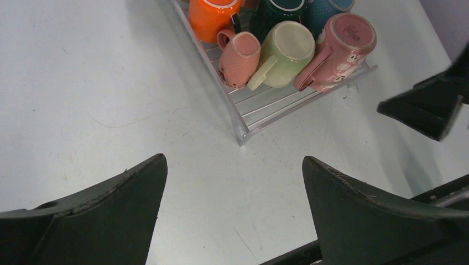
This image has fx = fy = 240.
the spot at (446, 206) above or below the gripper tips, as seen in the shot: Below
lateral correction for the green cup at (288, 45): Right
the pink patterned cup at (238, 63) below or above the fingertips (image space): Above
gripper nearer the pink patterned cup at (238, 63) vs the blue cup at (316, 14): The pink patterned cup
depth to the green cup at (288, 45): 378 mm
